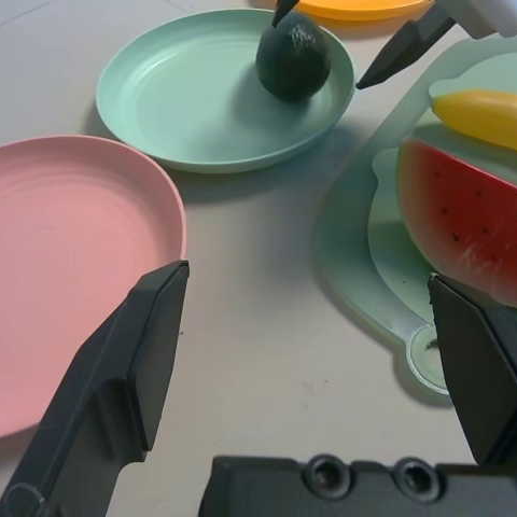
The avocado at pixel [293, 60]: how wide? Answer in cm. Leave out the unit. 5.9
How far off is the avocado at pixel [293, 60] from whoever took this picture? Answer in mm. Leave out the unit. 319
